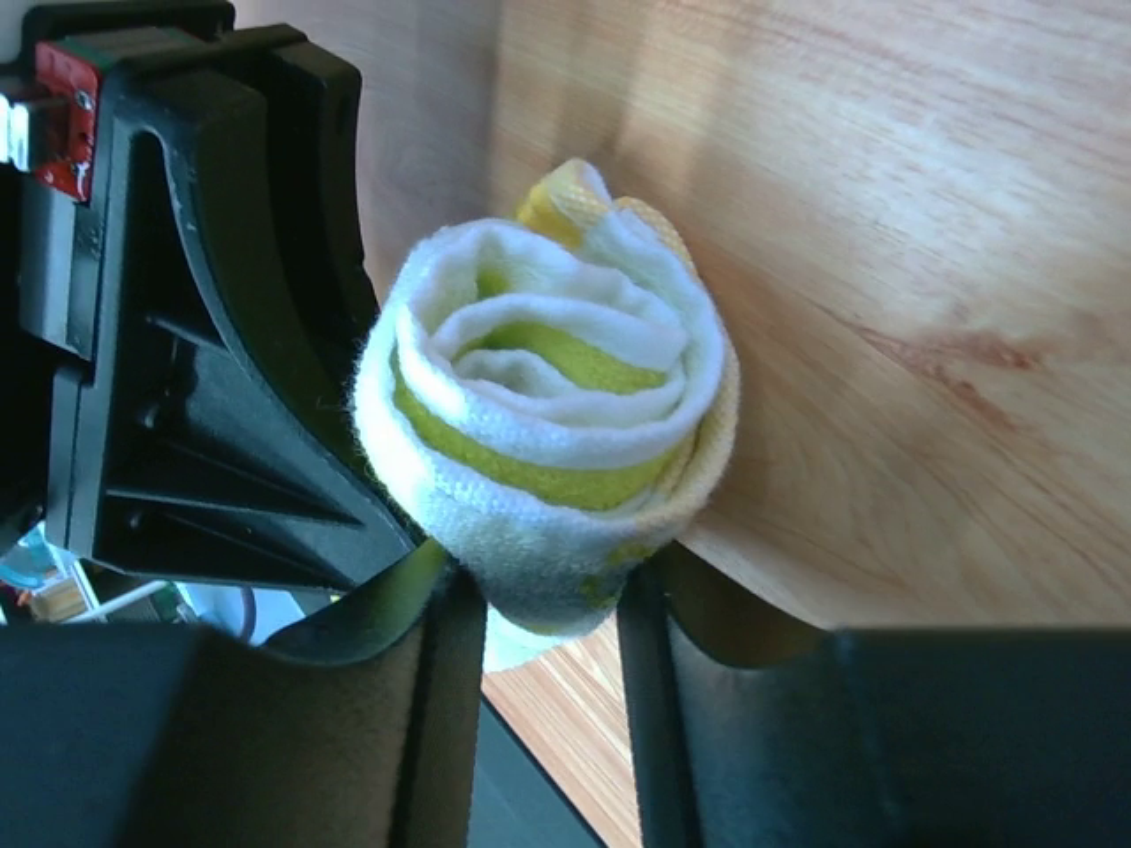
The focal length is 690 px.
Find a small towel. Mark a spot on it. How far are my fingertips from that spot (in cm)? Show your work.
Where the fingertips would meet: pixel (552, 514), depth ~ 14.9 cm
Small towel: pixel (548, 380), depth ~ 9.7 cm
Ahead = object depth - fingertip depth = 9.7 - 14.9 = -5.2 cm
Right of the fingertips ~ 0.0 cm
Down from the fingertips ~ -2.6 cm
Straight-line distance = sqrt(ahead**2 + right**2 + down**2) = sqrt((-5.2)**2 + 0.0**2 + (-2.6)**2) = 5.8 cm
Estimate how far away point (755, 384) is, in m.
0.12
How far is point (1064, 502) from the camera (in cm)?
8.7
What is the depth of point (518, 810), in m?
0.26
